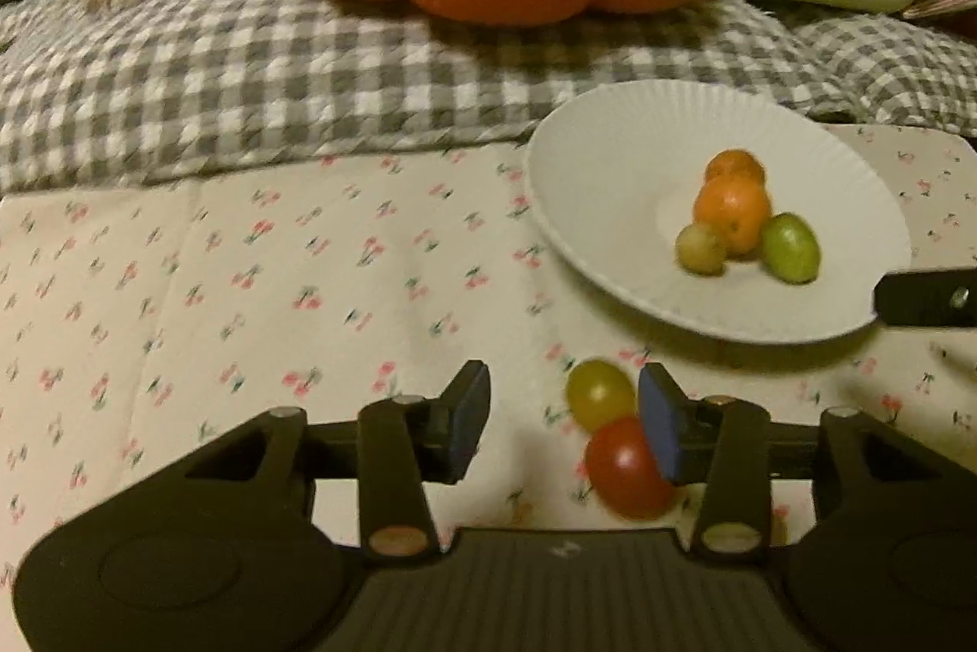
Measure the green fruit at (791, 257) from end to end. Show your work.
Actual size ≈ 3.4 cm
Endpoints: (791, 213), (791, 283)
Size in pixels = 283 - 213 = 70 px
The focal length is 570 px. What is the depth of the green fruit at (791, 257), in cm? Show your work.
Depth = focal length × actual size / size in pixels = 570 × 3.4 / 70 = 27.7 cm
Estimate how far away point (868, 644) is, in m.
0.039
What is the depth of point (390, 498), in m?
0.069
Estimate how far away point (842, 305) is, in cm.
24.0
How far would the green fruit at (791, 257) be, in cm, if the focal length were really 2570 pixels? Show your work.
Depth = focal length × actual size / size in pixels = 2570 × 3.4 / 70 = 124.8 cm
